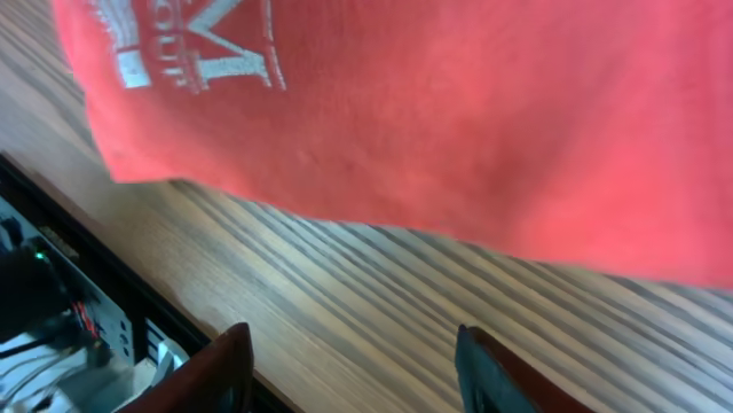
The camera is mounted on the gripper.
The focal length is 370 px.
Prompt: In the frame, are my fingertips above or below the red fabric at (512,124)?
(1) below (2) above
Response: (1)

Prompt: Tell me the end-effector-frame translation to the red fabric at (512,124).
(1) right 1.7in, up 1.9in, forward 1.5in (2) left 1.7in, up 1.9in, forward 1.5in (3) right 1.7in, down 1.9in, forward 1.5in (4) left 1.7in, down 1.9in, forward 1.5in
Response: (1)

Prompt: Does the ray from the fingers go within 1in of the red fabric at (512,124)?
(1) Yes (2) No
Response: (2)

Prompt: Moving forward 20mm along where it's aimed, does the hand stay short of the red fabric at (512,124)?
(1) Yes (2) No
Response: (1)

